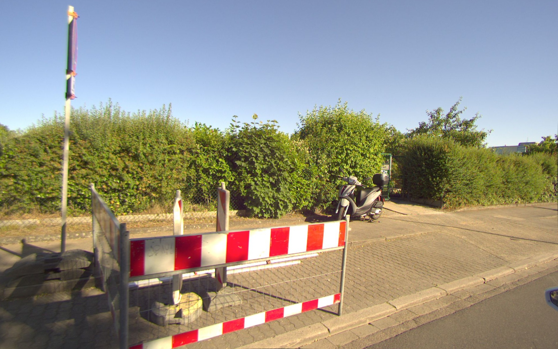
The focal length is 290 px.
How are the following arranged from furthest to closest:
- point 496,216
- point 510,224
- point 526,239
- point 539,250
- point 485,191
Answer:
point 485,191 → point 496,216 → point 510,224 → point 526,239 → point 539,250

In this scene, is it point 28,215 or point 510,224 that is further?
point 510,224

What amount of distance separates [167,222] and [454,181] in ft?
34.1

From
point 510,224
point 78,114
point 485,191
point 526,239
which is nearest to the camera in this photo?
point 78,114

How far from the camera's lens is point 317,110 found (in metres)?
8.81

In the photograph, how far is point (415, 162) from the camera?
37.8 feet

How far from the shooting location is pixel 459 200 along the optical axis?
36.9ft

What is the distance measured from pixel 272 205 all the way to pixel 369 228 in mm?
2317

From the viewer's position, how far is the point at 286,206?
7.29 metres

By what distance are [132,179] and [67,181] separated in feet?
3.33

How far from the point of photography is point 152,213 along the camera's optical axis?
585 cm

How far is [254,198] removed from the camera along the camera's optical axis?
265 inches

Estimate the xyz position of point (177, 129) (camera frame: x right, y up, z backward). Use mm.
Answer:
(-2220, 960, -6132)

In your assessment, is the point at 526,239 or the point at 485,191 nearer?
the point at 526,239

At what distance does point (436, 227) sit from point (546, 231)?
11.0 ft

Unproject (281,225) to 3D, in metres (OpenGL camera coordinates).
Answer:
(0.00, -1.09, -6.57)

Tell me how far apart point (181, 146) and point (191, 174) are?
0.64 meters

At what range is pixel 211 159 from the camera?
6371 mm

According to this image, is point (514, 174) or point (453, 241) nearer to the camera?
point (453, 241)

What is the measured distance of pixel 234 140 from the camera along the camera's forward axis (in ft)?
21.9

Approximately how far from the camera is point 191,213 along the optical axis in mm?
6257

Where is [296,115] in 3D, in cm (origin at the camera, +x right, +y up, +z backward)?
(46, 177, -855)

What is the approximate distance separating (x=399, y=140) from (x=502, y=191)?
5.25 metres
